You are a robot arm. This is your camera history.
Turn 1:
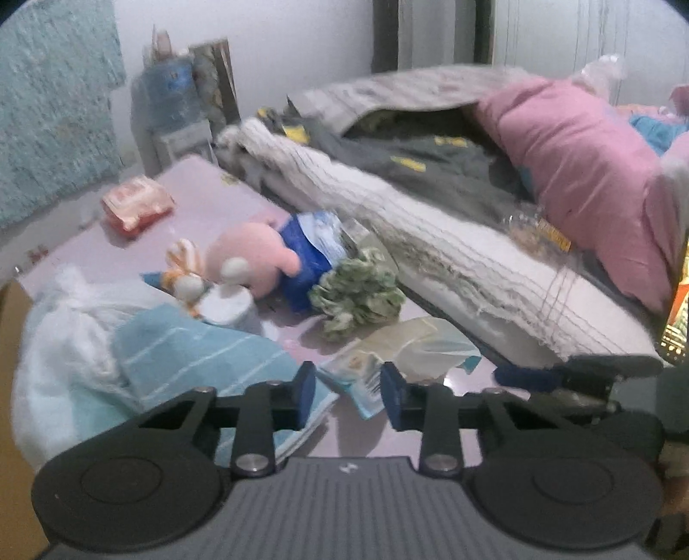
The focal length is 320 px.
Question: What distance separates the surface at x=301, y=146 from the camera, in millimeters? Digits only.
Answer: 476

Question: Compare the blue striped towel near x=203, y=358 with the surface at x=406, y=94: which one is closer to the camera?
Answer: blue striped towel near x=203, y=358

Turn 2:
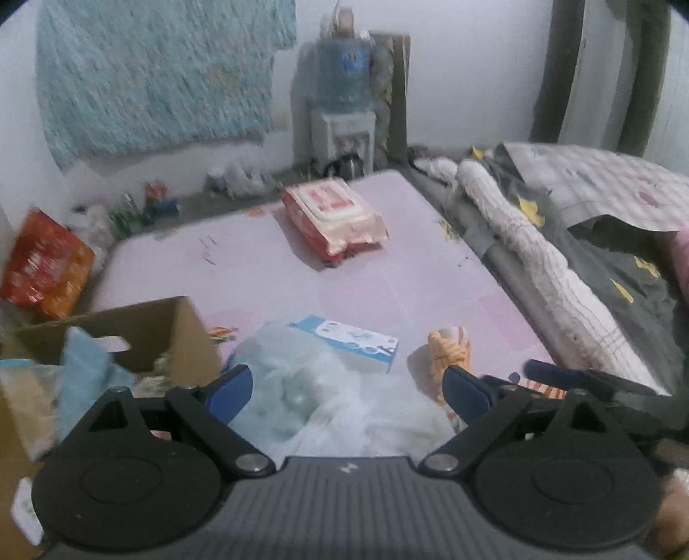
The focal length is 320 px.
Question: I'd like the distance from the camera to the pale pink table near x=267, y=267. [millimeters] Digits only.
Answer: 458

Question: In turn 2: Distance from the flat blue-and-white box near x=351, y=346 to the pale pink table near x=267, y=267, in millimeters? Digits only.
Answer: 214

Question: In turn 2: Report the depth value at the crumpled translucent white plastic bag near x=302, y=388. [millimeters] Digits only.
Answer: 201

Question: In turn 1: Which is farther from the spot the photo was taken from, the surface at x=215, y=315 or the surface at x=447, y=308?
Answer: surface at x=447, y=308

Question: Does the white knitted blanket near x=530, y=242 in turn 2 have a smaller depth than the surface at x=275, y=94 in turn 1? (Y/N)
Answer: Y.

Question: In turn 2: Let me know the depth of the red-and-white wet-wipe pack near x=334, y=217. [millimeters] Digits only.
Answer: 454

